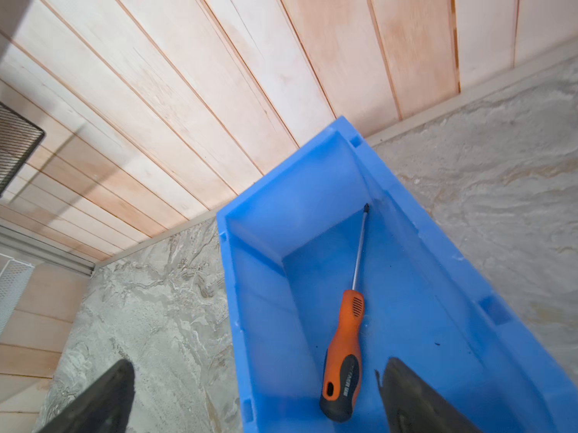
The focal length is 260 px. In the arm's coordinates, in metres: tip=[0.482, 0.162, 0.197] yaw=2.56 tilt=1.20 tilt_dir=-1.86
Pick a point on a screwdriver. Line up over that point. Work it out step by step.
Screwdriver: pixel (341, 373)
Spot straight below the gripper: (385, 403)
Gap right in the picture ≈ -0.022 m
Gap up in the picture ≈ 0.019 m
Picture right, in the arm's axes = (cos(yaw), sin(yaw)) = (cos(2.56), sin(2.56)) = (-0.836, 0.549)
Picture up, in the arm's axes = (-sin(yaw), cos(yaw)) = (-0.549, -0.836)
Move = gap right · picture right + gap up · picture up = -0.022 · (-0.836, 0.549) + 0.019 · (-0.549, -0.836) = (0.008, -0.028) m
Goal = tip + move = (0.482, 0.162) + (0.008, -0.028) = (0.490, 0.134) m
Length of the move = √(0.008² + (-0.028)²) = 0.029 m
Lined up before the move (within 0.02 m)? 0.029 ≥ 0.02, so no
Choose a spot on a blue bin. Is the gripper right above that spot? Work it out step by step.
Blue bin: pixel (439, 320)
Spot straight below the gripper: (385, 403)
Gap right in the picture ≈ 0.059 m
Gap up in the picture ≈ 0.051 m
Picture right, in the arm's axes = (cos(yaw), sin(yaw)) = (cos(2.56), sin(2.56)) = (-0.836, 0.549)
Picture up, in the arm's axes = (-sin(yaw), cos(yaw)) = (-0.549, -0.836)
Move = gap right · picture right + gap up · picture up = 0.059 · (-0.836, 0.549) + 0.051 · (-0.549, -0.836) = (-0.077, -0.010) m
Goal = tip + move = (0.482, 0.162) + (-0.077, -0.010) = (0.405, 0.152) m
Length of the move = √((-0.077)² + (-0.010)²) = 0.078 m
Lined up (within 0.02 m)? 0.078 ≥ 0.02, so no
